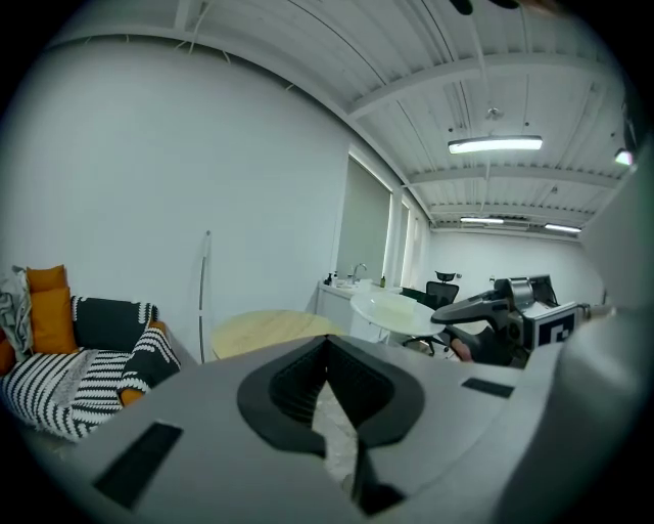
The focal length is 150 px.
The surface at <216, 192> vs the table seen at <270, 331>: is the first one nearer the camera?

No.

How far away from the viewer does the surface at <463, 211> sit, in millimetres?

Somewhere near 3066 millimetres.

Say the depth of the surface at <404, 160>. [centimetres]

The surface at <404, 160> sits about 216.5 centimetres away.

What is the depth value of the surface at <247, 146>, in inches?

Estimated at 35.6 inches.

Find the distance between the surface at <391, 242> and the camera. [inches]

Roughly 107.7 inches from the viewpoint.

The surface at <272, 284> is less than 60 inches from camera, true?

Yes.

